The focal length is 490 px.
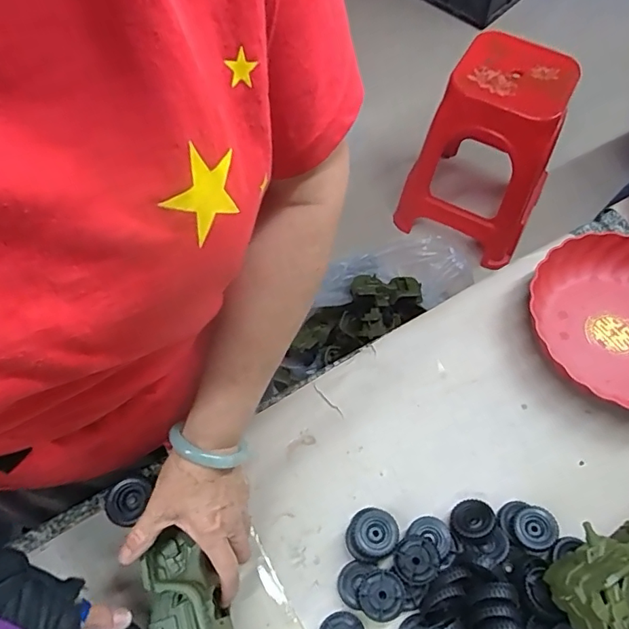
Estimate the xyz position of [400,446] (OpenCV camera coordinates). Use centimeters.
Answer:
(9.8, 14.9, 52.9)

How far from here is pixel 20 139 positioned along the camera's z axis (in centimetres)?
16.7

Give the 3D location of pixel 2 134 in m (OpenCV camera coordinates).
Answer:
(-0.095, -0.054, 0.164)

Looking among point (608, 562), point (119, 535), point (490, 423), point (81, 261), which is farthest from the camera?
point (490, 423)

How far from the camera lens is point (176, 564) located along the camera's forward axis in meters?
0.43

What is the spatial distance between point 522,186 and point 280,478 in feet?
3.94

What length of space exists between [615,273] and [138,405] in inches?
24.98

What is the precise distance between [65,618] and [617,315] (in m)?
0.69

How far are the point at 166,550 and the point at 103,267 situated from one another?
32.9 centimetres

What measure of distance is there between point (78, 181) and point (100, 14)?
51 mm

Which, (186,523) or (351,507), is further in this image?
(351,507)

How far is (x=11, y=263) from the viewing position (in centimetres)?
18.1

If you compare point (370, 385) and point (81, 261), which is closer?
point (81, 261)

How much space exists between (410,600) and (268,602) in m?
0.14

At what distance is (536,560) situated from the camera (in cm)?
44.6

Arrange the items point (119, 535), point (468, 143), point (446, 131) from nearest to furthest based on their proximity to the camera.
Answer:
point (119, 535) < point (446, 131) < point (468, 143)

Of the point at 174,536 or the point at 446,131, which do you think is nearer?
the point at 174,536

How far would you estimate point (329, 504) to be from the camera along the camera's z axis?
497mm

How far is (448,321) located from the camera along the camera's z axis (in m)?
0.61

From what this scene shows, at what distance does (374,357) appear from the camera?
0.58m

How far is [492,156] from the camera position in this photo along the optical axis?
1.73 meters

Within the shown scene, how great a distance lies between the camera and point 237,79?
8.20 inches

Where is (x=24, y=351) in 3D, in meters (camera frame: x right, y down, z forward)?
(-0.110, 0.015, 0.195)
